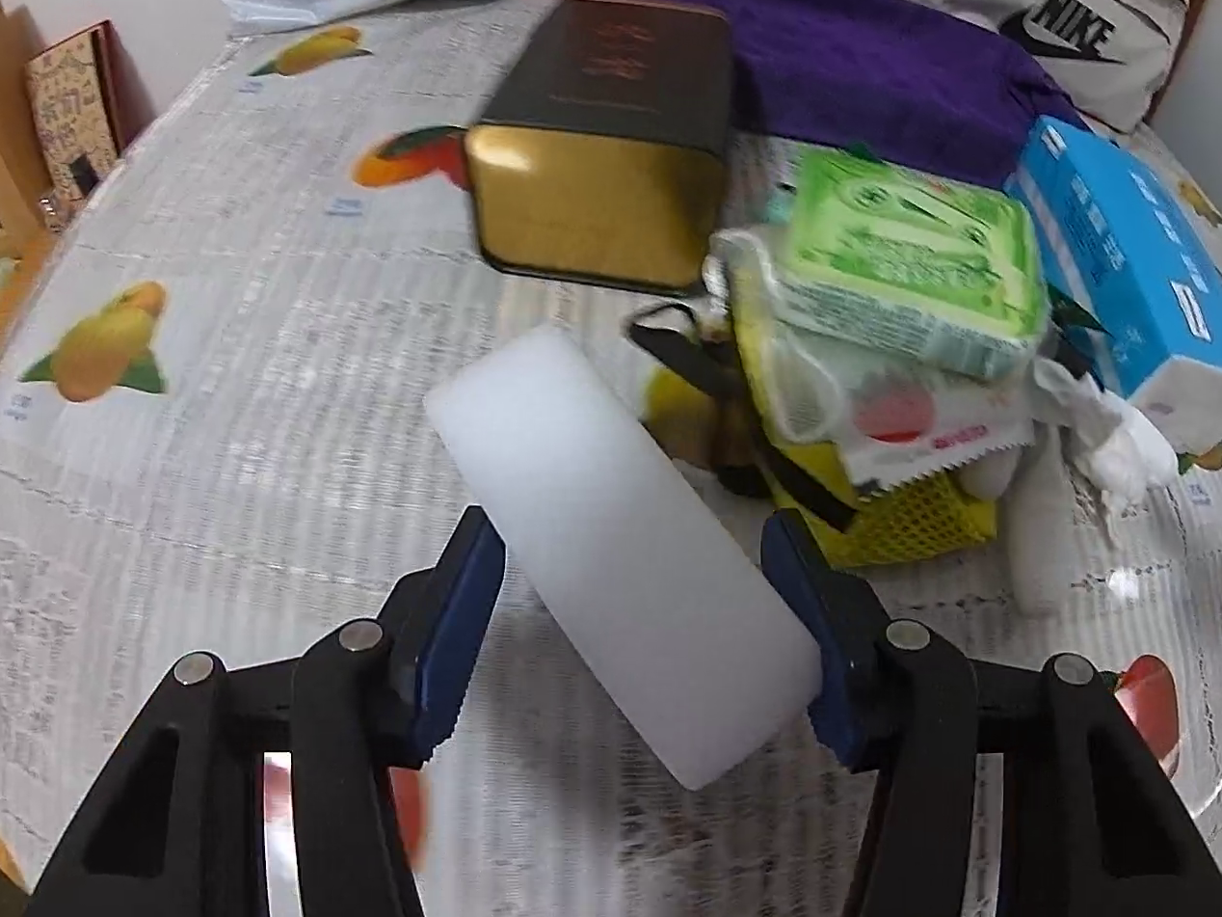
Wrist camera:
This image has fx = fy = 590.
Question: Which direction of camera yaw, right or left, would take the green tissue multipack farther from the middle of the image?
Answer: left

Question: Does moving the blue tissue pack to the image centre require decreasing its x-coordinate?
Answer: yes

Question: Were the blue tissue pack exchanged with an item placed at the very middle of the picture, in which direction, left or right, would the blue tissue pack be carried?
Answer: left

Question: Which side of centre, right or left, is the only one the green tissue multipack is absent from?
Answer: left

